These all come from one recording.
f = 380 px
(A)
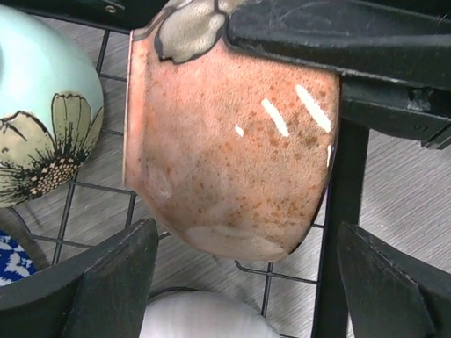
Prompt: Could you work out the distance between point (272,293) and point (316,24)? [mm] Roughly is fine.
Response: 188

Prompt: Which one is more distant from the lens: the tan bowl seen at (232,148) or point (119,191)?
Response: point (119,191)

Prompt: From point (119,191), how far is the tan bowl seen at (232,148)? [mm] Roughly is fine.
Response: 157

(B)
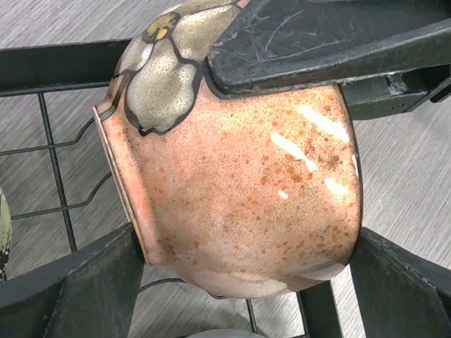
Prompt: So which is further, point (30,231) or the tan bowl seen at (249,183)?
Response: point (30,231)

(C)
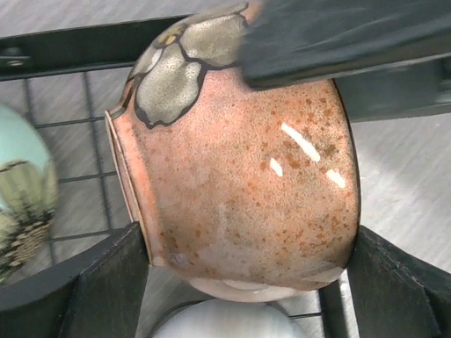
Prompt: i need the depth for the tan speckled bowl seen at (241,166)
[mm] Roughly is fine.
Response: 109

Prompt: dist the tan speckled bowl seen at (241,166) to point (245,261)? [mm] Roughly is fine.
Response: 30

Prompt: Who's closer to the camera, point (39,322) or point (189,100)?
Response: point (39,322)

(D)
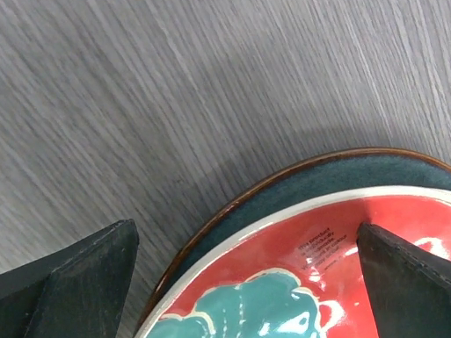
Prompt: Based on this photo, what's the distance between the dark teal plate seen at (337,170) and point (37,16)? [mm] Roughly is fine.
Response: 124

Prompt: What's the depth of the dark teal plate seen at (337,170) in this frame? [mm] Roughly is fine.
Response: 148

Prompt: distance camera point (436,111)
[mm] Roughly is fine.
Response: 196

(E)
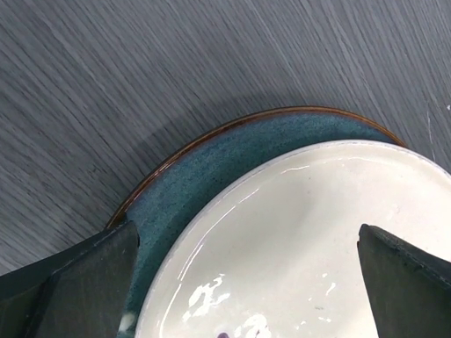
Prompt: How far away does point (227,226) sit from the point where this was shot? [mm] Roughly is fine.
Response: 165

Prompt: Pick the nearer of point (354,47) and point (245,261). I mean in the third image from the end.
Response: point (354,47)

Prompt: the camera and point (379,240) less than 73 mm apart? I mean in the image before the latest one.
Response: no

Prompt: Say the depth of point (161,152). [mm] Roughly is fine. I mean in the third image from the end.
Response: 117

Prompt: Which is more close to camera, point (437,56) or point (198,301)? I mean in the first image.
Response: point (437,56)

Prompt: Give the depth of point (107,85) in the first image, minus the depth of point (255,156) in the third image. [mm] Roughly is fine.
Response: 164

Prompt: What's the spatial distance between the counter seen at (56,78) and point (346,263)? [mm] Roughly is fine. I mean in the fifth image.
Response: 157

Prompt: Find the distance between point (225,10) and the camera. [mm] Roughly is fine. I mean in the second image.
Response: 113

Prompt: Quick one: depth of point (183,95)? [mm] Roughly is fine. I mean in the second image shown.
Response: 107

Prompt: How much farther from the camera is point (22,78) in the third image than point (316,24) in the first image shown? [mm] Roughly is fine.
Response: 150

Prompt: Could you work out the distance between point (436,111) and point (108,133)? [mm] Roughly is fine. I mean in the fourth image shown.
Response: 165

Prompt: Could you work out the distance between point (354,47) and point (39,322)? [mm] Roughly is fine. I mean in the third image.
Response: 84

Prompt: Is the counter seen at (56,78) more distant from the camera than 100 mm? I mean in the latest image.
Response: yes

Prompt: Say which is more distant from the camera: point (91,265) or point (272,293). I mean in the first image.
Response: point (272,293)

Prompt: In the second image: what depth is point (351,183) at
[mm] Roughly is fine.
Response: 107

